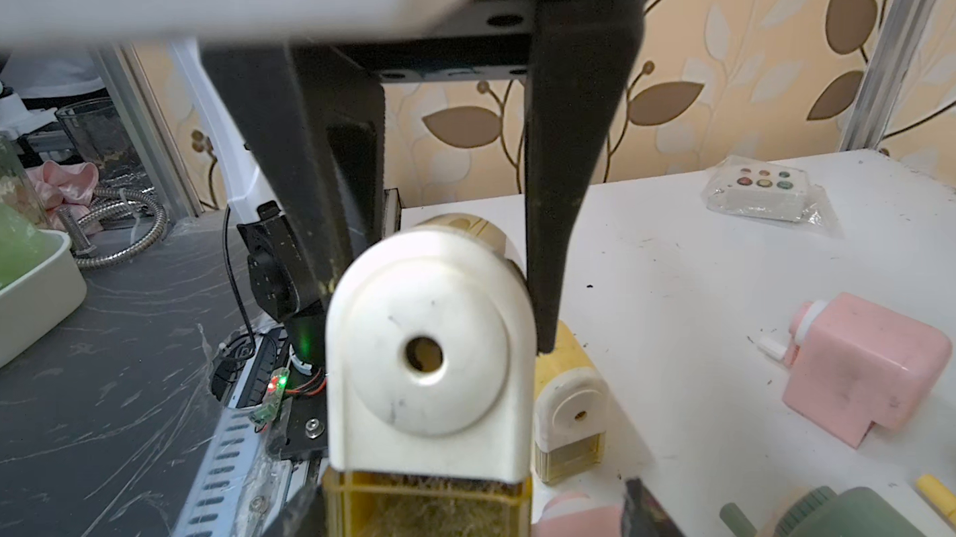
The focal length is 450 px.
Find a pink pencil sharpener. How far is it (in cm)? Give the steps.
Pixel: (864, 358)
Opposite edges: (811, 420), (885, 307)
Apparent size = sqrt((885 - 811)**2 + (420 - 307)**2) = 135 px
Real size ~ 8.7 cm
Distance from the camera = focal length * real size / apparent size = 450 * 8.7 / 135 = 29.0 cm
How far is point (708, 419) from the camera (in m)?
0.335
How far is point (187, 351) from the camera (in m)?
0.435
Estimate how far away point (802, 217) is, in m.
0.535
